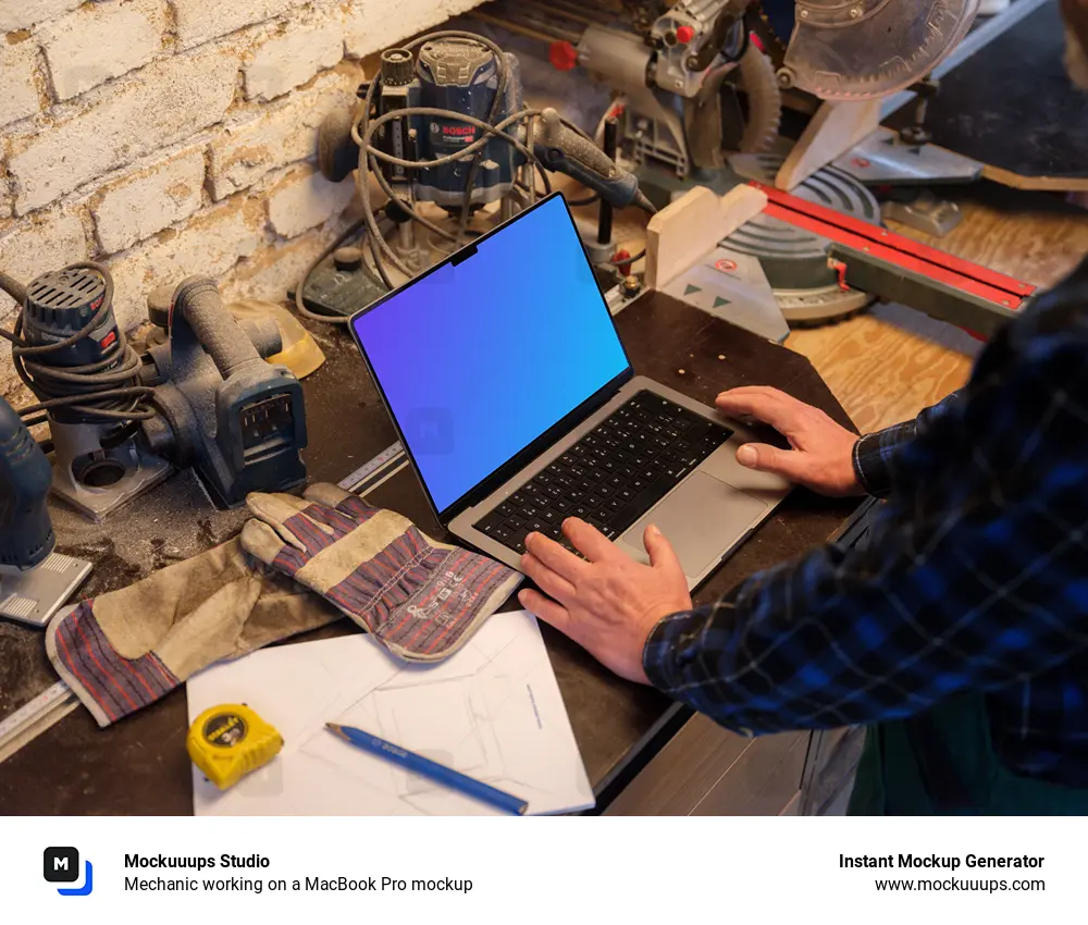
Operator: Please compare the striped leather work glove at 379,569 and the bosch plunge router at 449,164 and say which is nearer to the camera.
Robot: The striped leather work glove
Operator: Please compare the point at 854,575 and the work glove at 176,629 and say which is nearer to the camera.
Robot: The point at 854,575
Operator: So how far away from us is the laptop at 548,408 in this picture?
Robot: 5.6 ft
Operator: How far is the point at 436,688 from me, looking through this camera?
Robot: 4.9 ft
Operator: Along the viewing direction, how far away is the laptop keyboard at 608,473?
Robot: 5.5 ft
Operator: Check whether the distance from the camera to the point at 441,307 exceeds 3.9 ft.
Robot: Yes
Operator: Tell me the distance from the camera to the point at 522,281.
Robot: 5.5 ft
